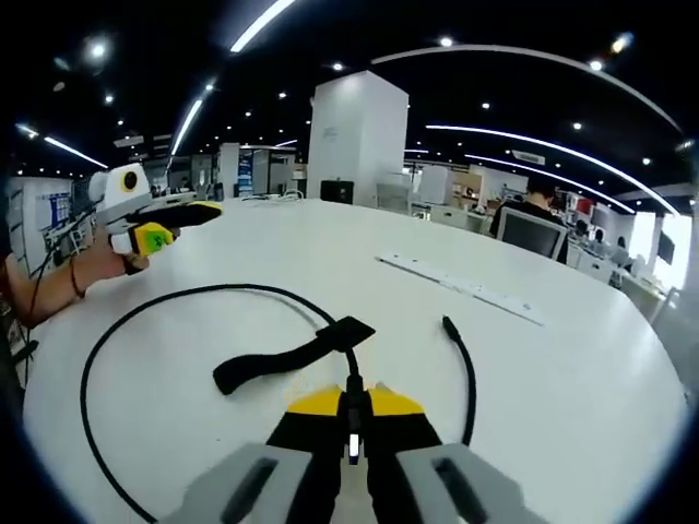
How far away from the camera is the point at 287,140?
15.808 feet

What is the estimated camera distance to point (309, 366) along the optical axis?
0.520ft

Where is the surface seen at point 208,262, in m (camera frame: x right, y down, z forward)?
(-0.235, -0.025, 0.323)

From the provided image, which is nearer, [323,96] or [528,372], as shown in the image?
[528,372]

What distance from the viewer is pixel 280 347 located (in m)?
0.17

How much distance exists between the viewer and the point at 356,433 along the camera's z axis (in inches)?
3.16

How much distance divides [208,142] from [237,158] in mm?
1025

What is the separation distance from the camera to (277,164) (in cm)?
492.0

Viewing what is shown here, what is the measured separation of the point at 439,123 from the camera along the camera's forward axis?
3.84 meters

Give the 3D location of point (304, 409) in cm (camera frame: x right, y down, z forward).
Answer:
(-1.9, 5.1, 7.8)

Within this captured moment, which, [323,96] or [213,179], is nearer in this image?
[323,96]

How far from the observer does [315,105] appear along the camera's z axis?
8.924 ft

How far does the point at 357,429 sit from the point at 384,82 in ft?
11.73

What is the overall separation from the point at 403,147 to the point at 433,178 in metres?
1.30

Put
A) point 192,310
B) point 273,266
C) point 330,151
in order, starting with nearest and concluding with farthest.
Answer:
point 192,310, point 273,266, point 330,151

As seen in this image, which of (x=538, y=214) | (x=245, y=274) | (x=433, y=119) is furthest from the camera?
(x=433, y=119)

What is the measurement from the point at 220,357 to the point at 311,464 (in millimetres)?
140

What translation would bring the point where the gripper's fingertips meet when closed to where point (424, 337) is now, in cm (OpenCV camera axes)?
(5.5, 0.0, 7.2)

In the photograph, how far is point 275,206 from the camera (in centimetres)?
94.3

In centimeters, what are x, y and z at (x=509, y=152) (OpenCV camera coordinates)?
(389.8, -312.2, 407.5)

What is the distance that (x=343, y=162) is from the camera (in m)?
2.67

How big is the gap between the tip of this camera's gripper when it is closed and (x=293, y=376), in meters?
0.06

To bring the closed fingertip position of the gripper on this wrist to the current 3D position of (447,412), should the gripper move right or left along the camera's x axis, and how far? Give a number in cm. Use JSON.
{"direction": "right", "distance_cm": 5.1}

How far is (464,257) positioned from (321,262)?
1.009ft

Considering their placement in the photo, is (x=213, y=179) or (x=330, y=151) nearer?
(x=330, y=151)

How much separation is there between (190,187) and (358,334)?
258.50 inches

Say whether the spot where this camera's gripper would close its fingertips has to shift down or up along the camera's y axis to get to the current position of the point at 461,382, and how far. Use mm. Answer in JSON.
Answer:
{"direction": "down", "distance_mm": 24}
